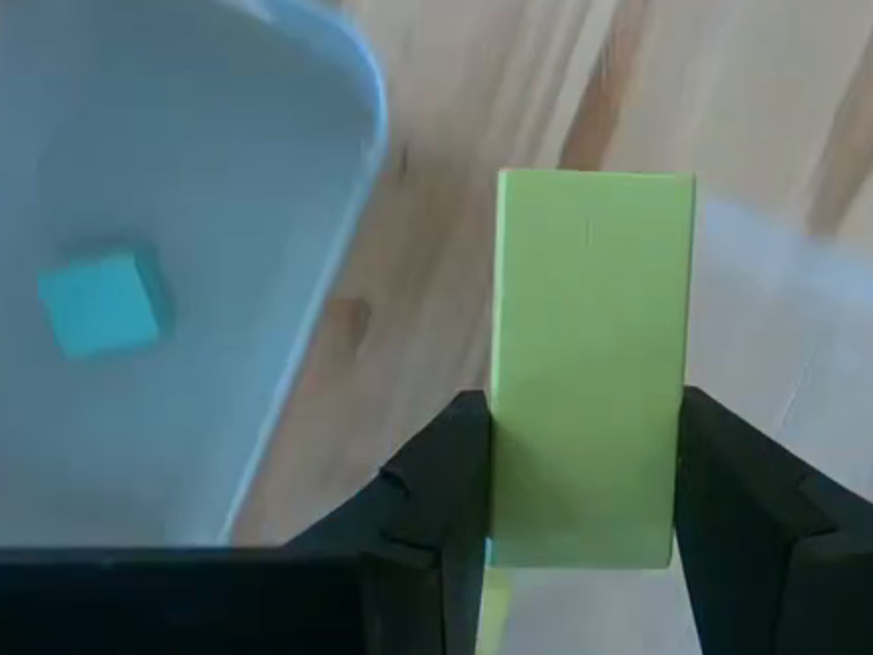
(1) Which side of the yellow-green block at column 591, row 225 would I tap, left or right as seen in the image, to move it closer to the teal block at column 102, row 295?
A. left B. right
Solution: B
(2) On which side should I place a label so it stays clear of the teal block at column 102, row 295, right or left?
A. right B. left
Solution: A
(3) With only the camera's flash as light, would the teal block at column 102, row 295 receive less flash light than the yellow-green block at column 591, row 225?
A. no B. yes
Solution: B
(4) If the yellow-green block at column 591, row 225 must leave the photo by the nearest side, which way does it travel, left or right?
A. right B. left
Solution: A
